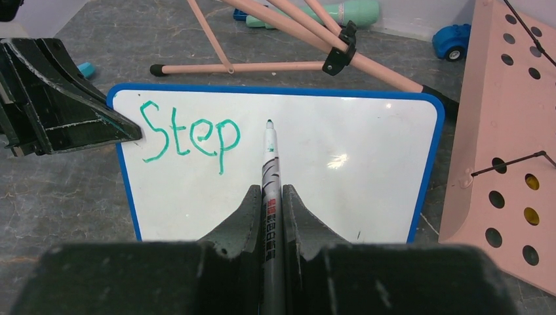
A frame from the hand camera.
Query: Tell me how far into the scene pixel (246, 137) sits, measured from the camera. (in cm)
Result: 26.6 centimetres
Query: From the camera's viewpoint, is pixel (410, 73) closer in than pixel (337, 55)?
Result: no
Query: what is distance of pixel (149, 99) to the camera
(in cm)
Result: 26.1 centimetres
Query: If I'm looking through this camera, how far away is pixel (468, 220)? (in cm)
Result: 24.7 centimetres
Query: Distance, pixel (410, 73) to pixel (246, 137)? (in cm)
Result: 33.7 centimetres
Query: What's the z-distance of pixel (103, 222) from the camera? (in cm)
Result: 38.6 centimetres
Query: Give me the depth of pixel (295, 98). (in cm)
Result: 24.6 centimetres
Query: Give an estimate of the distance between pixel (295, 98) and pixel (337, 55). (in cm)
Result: 16.8 centimetres
